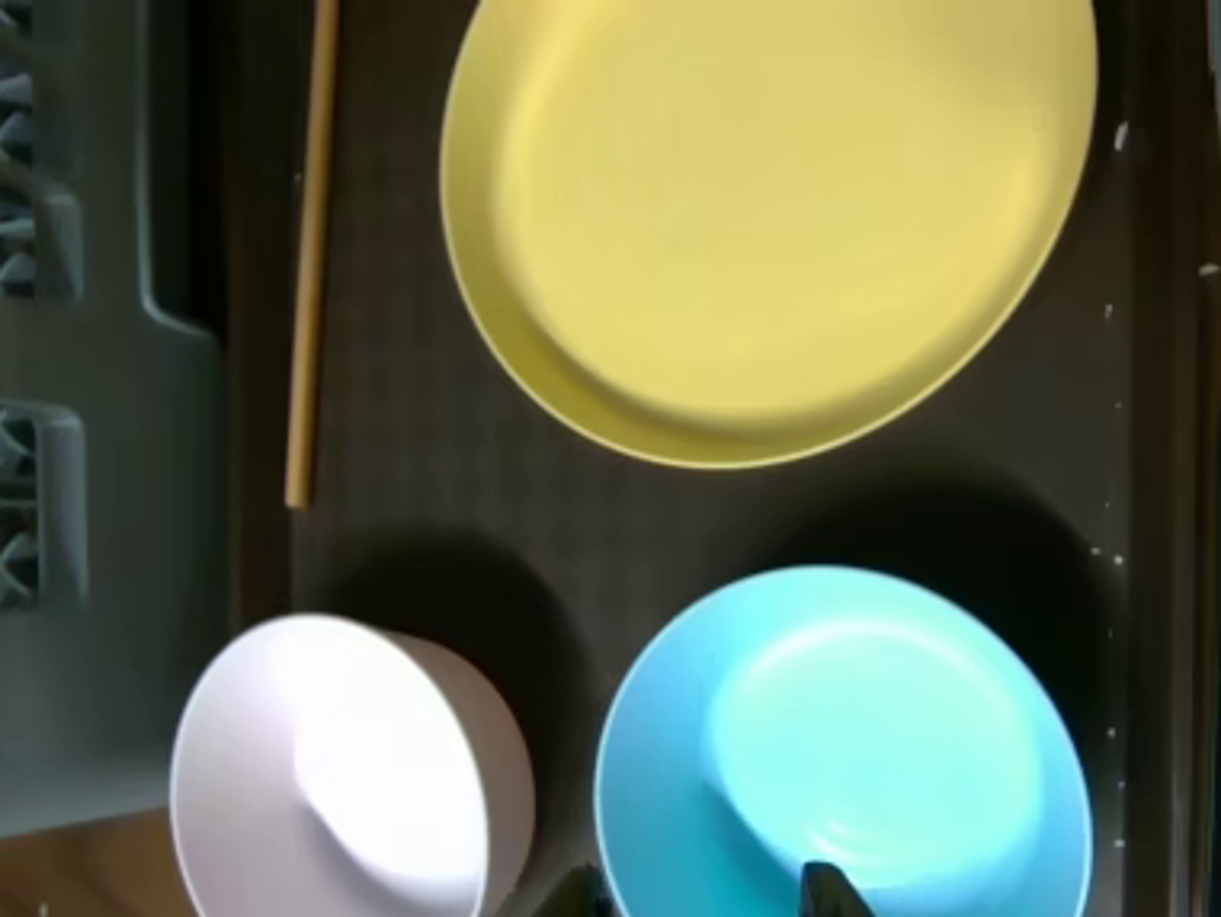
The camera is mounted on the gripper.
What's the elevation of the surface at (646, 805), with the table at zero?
roughly 3.0cm
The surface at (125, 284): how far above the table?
roughly 3.6cm
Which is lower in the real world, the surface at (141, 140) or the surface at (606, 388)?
the surface at (606, 388)
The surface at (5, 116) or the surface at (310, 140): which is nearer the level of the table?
the surface at (310, 140)
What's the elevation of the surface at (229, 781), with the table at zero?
roughly 3.0cm
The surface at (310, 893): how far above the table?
roughly 1.6cm
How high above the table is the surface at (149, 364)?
roughly 2.9cm
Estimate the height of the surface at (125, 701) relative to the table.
roughly 4.2cm
